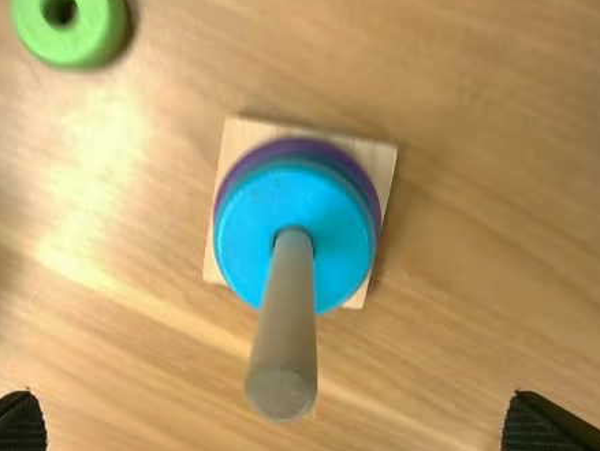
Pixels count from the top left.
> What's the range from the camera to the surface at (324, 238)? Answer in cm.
Roughly 21 centimeters from the viewpoint.
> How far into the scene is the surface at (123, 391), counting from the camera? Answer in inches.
I'd estimate 12 inches.
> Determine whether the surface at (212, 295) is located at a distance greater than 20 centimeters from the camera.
yep
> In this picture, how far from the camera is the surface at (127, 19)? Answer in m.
The camera is 0.26 meters from the surface at (127, 19).
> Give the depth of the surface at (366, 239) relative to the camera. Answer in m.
Maybe 0.21 meters.
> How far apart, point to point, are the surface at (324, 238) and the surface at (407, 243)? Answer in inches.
~4 inches
